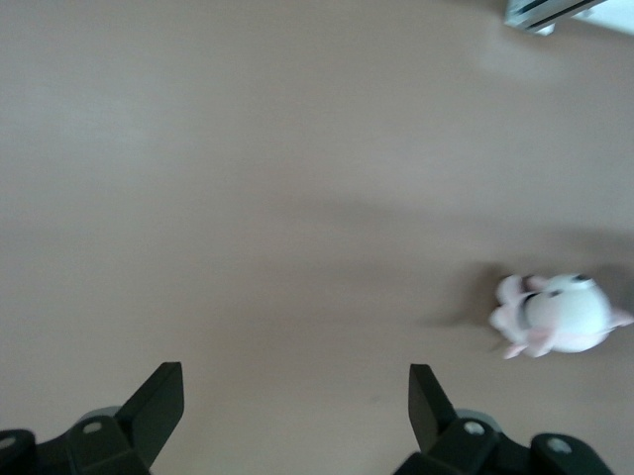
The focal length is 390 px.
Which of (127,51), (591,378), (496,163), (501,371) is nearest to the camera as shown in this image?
(127,51)

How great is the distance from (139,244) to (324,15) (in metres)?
0.41

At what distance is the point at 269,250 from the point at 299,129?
185 millimetres

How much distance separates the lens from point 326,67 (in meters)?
0.54

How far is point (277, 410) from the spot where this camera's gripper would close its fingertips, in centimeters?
52.6

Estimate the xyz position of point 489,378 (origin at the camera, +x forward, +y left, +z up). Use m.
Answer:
(0.713, -0.317, -0.256)

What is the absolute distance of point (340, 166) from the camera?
577mm

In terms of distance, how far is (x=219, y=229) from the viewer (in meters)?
0.56

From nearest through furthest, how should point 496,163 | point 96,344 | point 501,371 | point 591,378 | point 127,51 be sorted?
point 127,51
point 96,344
point 496,163
point 501,371
point 591,378

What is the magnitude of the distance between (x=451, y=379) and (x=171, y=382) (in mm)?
659

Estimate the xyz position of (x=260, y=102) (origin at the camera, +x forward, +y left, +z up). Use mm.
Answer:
(535, 84, 195)

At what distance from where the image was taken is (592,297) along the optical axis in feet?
1.75

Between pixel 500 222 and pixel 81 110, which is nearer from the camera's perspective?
pixel 81 110

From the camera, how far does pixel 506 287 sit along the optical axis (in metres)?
0.66

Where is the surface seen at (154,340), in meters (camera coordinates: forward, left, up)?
(0.573, 0.249, -0.149)

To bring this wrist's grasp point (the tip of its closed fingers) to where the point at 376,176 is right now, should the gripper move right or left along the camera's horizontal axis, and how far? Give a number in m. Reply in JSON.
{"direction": "right", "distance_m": 0.098}

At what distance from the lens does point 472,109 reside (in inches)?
23.65

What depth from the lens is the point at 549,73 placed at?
2.022 feet

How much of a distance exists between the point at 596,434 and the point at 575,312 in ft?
1.53

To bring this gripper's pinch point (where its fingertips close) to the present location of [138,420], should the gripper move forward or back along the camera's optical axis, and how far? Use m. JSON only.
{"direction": "back", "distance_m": 0.049}

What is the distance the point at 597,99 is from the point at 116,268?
816 mm

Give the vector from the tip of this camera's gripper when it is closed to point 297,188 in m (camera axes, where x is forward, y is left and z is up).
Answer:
(0.407, 0.023, 0.141)

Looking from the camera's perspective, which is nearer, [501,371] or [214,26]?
[214,26]

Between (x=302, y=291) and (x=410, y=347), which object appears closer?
(x=302, y=291)

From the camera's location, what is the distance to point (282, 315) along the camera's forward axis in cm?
60.7

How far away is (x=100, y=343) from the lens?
1.829ft

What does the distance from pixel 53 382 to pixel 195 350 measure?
0.20 metres
